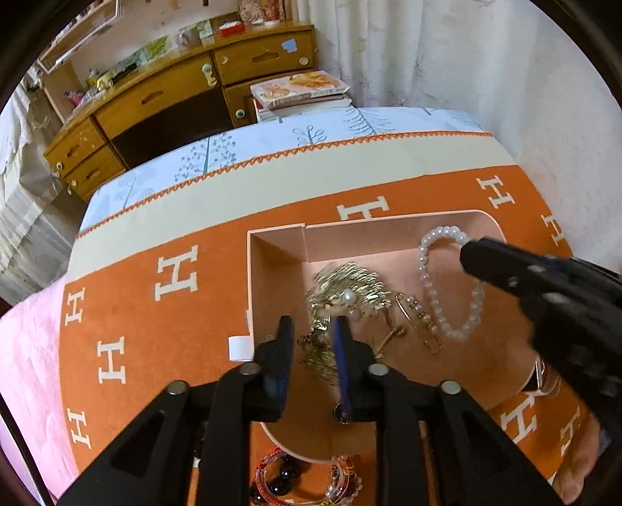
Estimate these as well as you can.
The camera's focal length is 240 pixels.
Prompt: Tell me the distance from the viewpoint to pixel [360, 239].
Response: around 16.2 centimeters

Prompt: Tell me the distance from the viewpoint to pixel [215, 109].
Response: around 72.5 centimeters

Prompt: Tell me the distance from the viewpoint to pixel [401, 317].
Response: around 15.8 centimeters

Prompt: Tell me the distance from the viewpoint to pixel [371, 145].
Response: around 24.4 centimeters

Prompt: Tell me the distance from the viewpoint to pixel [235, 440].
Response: around 4.8 centimeters

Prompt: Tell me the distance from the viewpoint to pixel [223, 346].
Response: around 16.1 centimeters

